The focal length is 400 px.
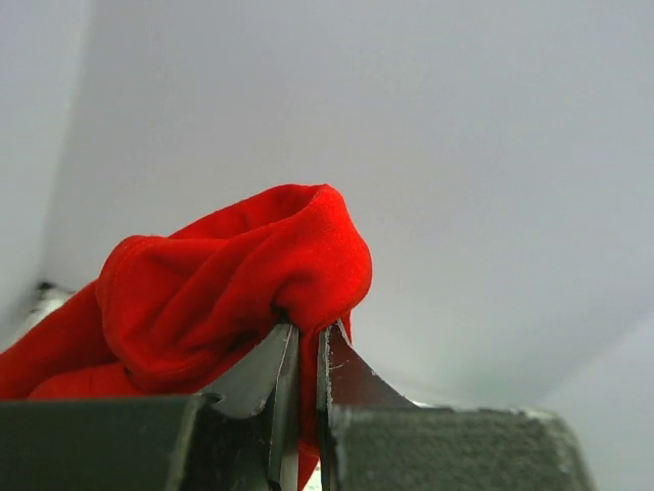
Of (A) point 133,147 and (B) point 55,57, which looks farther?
(A) point 133,147

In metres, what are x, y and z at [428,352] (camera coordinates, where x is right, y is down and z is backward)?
(0.218, 0.237, -0.911)

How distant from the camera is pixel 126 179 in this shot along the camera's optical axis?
0.609 meters

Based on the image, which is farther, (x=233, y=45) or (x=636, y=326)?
(x=636, y=326)

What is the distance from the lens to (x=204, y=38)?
506 mm

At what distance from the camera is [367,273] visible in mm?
127

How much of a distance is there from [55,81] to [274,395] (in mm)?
577

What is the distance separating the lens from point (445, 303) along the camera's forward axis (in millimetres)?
823

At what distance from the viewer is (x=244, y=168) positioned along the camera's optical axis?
2.015 feet

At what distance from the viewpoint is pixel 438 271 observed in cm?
76.9

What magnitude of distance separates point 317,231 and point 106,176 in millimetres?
599

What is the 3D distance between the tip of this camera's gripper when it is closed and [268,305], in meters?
0.029

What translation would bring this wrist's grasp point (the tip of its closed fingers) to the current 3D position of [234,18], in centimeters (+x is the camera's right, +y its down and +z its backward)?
(-11.6, -31.3, -34.8)

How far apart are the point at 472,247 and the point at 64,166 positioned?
2.260 feet

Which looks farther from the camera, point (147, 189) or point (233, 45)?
point (147, 189)

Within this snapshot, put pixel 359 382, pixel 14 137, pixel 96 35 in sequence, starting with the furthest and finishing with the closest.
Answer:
pixel 96 35 → pixel 14 137 → pixel 359 382

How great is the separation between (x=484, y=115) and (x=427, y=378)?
0.643 meters

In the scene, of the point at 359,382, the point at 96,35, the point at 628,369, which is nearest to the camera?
the point at 359,382

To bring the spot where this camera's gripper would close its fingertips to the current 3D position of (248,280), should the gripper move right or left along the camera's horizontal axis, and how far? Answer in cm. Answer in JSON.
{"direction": "left", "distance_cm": 1.8}

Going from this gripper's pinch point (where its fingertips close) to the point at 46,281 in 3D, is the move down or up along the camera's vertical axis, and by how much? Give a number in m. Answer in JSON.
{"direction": "down", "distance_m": 0.035}

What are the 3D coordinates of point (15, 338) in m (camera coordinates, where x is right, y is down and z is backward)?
(-0.504, 0.141, -0.625)

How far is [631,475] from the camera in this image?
0.823 meters

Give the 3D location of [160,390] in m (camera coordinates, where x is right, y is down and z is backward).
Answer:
(-0.060, 0.049, -0.138)

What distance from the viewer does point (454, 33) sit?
52.3 cm

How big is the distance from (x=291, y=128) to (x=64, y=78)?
297 millimetres

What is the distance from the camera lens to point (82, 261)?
69.0 centimetres

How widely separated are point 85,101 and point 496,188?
2.086 feet
